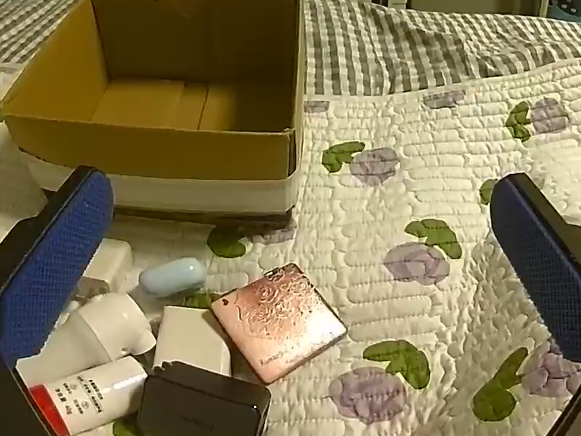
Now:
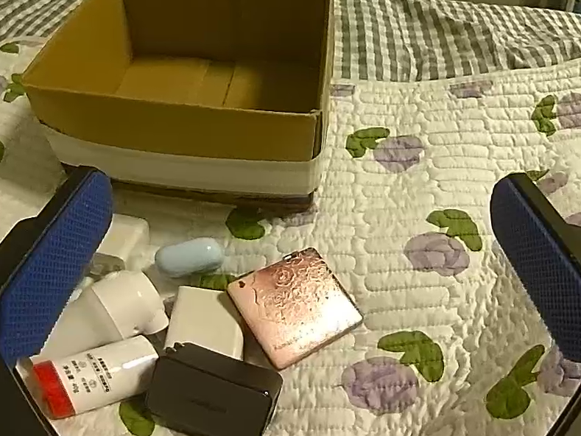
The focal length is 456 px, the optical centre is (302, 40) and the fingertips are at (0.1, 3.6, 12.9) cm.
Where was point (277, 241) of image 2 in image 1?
[258, 258]
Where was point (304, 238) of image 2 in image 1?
[284, 254]
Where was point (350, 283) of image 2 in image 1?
[333, 297]
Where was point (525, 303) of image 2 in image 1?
[507, 309]
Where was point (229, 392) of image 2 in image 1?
[219, 408]
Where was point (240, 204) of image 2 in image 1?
[219, 223]
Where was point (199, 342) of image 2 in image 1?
[187, 360]
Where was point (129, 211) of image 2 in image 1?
[112, 234]
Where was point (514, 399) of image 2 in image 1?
[500, 402]
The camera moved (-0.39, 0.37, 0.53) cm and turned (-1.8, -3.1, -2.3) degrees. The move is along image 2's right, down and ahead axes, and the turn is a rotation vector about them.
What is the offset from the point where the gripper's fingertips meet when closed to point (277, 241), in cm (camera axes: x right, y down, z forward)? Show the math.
In image 1: (258, 258)
Lens distortion: too large to triangulate
Depth ~ 31.5 cm
Right of the camera ~ -1.9 cm
Down from the camera ~ 14.9 cm
Offset = (right, down, depth) - fingertips = (-1.9, 14.9, 31.5) - (0.1, 3.6, 12.9) = (-2.0, 11.3, 18.6) cm
Between the fingers? no
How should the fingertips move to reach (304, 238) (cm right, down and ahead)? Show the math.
In image 1: (284, 254)
Lens distortion: too large to triangulate
Depth ~ 31.5 cm
Right of the camera ~ 0.1 cm
Down from the camera ~ 14.6 cm
Offset = (right, down, depth) - fingertips = (0.1, 14.6, 31.5) - (0.1, 3.6, 12.9) = (0.0, 11.0, 18.6) cm
Between the fingers? no
